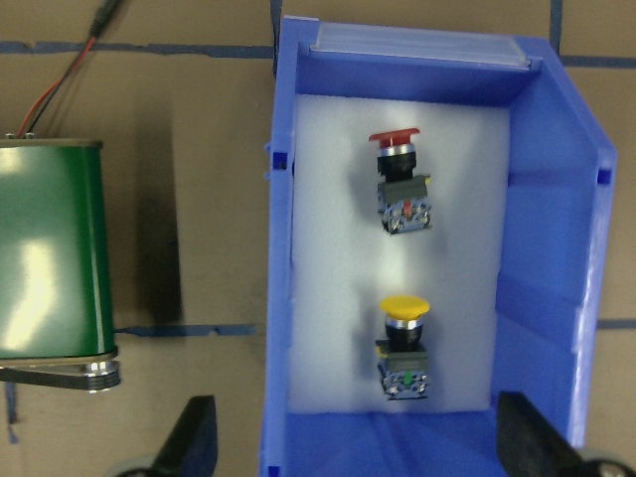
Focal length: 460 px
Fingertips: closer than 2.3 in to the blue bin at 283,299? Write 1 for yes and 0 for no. 0
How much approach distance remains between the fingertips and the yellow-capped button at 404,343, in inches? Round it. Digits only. 8
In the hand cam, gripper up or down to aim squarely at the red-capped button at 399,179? up
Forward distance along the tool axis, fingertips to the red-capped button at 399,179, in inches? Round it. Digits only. 8
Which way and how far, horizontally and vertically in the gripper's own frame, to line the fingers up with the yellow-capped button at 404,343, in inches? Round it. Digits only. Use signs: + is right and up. 2, -2
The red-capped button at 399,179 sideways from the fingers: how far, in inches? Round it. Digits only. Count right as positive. 2
